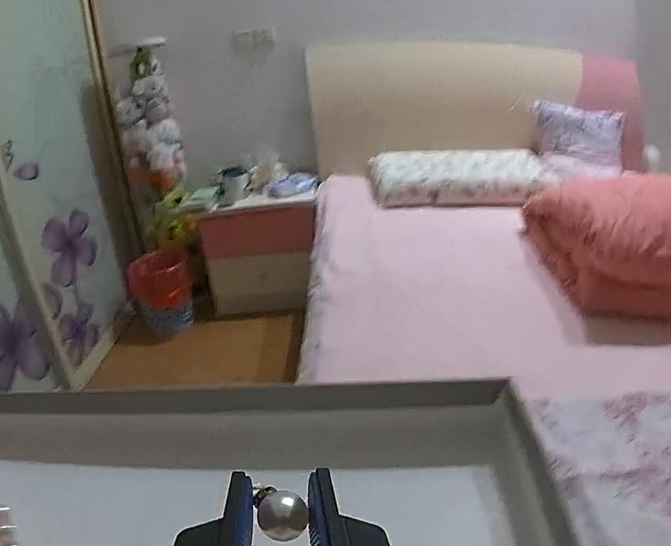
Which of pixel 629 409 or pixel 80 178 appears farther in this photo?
pixel 80 178

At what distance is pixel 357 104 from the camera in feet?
6.247

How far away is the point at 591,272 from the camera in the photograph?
0.938 meters

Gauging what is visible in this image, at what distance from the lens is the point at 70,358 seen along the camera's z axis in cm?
153.0

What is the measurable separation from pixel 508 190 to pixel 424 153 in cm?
42.7

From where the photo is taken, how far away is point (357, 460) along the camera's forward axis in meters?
0.218

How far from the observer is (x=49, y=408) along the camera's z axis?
234mm

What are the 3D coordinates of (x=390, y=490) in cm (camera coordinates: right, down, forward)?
(2.7, 9.6, 20.1)

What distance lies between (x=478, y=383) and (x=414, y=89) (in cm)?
185.4

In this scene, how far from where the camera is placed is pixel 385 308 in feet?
3.341

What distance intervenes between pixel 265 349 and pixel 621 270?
122.3 cm

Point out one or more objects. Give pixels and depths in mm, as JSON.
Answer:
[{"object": "grey pearl earring", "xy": [283, 515], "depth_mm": 114}, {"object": "shallow grey tray", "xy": [234, 396], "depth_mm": 229}]

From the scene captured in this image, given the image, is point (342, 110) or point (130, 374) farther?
point (342, 110)

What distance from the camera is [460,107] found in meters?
1.885

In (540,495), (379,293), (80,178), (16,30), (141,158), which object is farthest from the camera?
(141,158)

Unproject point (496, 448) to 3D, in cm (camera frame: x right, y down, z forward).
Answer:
(7.8, 7.9, 21.0)

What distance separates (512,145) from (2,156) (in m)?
1.891

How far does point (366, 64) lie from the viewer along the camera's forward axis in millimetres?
1849
